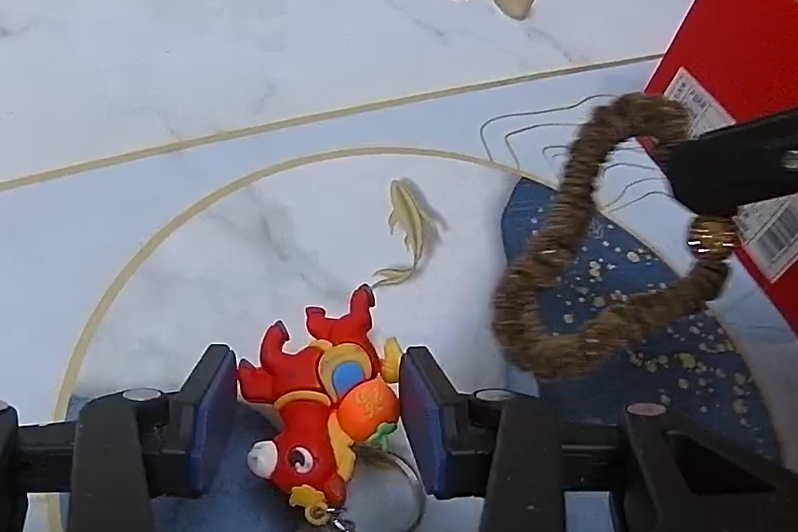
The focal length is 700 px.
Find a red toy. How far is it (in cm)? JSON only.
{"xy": [332, 396], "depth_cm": 15.2}
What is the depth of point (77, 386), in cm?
18.3
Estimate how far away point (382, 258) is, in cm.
23.6
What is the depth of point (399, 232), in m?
0.25
